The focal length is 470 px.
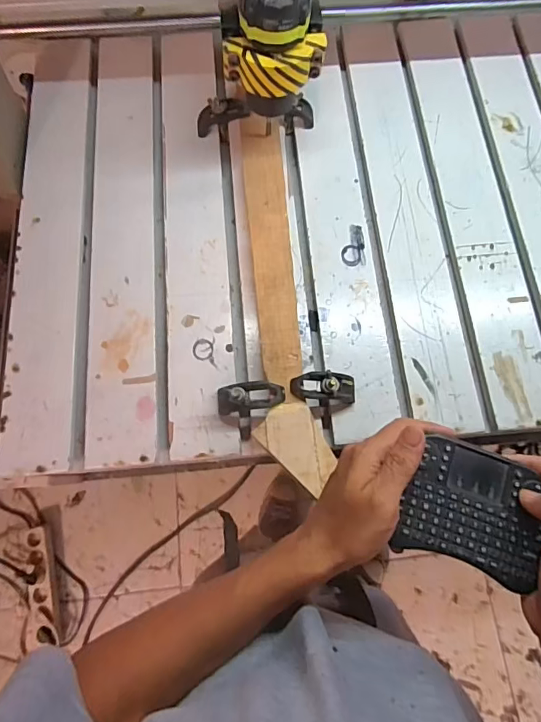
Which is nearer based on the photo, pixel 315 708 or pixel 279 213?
pixel 315 708

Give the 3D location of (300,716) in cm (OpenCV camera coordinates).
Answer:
(1.6, 18.8, 28.6)

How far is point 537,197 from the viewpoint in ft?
2.23

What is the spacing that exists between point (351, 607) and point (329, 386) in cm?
21.8

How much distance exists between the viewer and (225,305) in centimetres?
64.2

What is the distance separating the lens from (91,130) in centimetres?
70.1

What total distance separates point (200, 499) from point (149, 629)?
100.1 cm

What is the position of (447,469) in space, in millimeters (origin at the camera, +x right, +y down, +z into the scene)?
(145, 85, 405)

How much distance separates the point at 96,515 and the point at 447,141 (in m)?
1.23

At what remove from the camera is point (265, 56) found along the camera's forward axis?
47.3 centimetres

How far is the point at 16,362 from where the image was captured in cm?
61.9

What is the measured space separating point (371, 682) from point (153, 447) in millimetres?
337

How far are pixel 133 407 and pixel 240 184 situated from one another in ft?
1.13

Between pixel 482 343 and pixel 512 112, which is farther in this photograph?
pixel 512 112

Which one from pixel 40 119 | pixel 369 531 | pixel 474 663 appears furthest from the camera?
pixel 474 663

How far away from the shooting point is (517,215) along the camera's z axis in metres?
0.68

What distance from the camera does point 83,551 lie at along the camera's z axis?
4.338ft

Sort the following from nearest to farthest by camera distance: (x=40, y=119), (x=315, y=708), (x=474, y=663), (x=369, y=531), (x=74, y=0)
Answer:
1. (x=315, y=708)
2. (x=369, y=531)
3. (x=74, y=0)
4. (x=40, y=119)
5. (x=474, y=663)

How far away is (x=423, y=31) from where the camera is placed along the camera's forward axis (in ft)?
2.44

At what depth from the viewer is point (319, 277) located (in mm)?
653

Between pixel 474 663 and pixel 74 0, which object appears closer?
pixel 74 0

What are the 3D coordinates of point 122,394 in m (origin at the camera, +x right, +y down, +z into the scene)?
(-0.188, 0.038, 0.612)

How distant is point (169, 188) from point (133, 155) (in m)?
0.09
